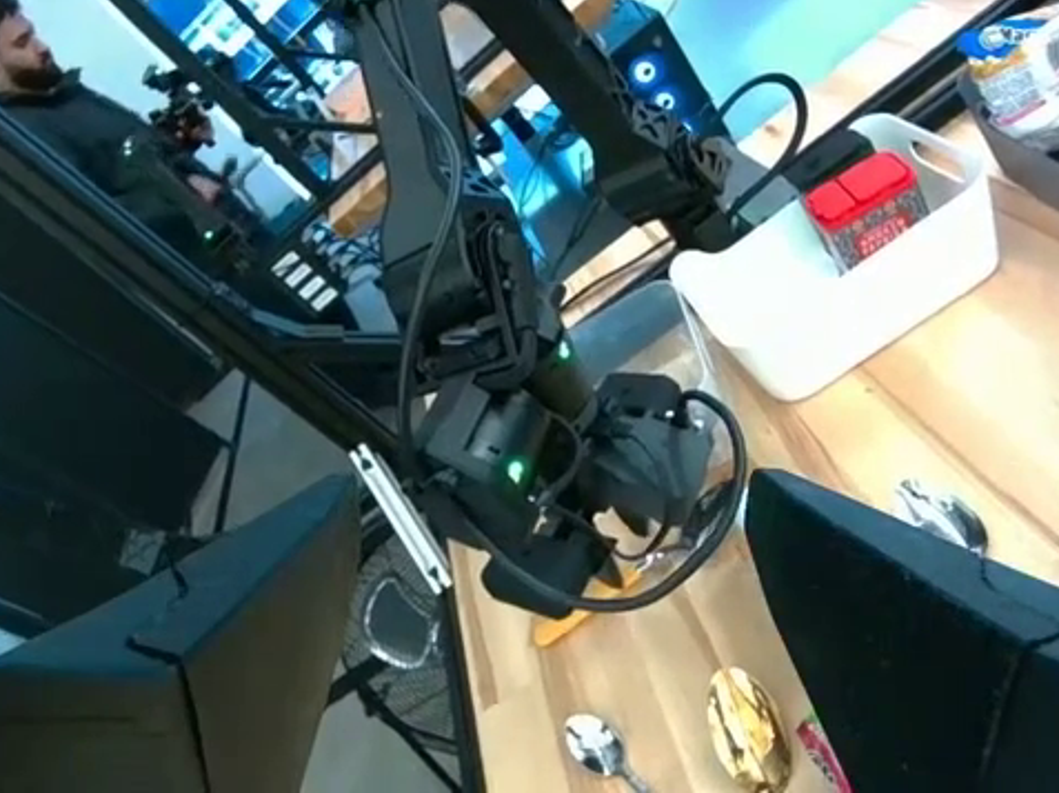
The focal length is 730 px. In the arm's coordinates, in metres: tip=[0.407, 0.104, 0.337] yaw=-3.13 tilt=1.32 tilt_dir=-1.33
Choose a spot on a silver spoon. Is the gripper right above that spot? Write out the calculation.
Silver spoon: at (596, 745)
Going straight down, the gripper lands: below the image
Gap right in the image: about -0.211 m
Gap up in the image: about 0.127 m
Image right, in the arm's axes = (cos(yaw), sin(yaw)) = (cos(-3.13), sin(-3.13)) = (-1.000, -0.012)
Image up, in the arm's axes = (-sin(yaw), cos(yaw)) = (0.012, -1.000)
Move = gap right * image right + gap up * image up = -0.211 * (-1.000, -0.012) + 0.127 * (0.012, -1.000) = (0.213, -0.124) m
Target = tip + move = (0.407, 0.104) + (0.213, -0.124) = (0.620, -0.020) m
Length of the move = sqrt(0.213^2 + (-0.124)^2) = 0.246 m
Lined up (within 0.02 m)? 0.246 >= 0.02, so no
